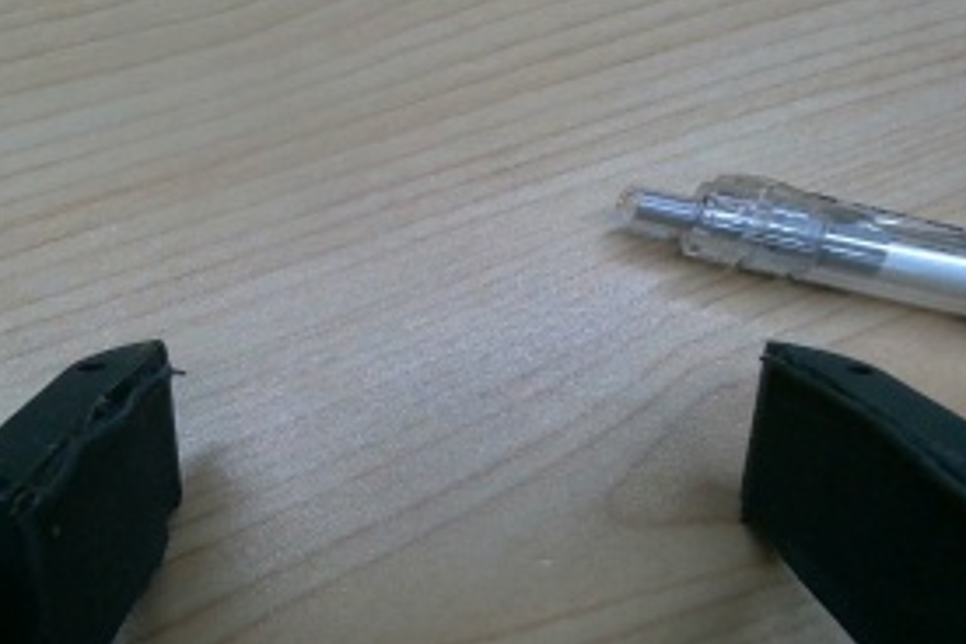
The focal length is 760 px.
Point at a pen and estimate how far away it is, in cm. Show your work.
Location: (768, 229)
Opposite edges: (871, 293), (888, 215)
Apparent size = sqrt((888 - 871)**2 + (293 - 215)**2) = 80 px
Actual size ~ 1.3 cm
Depth = focal length * actual size / apparent size = 760 * 1.3 / 80 = 12.3 cm
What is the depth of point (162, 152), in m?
0.133
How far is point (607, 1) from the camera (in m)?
0.153
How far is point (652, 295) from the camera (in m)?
0.119
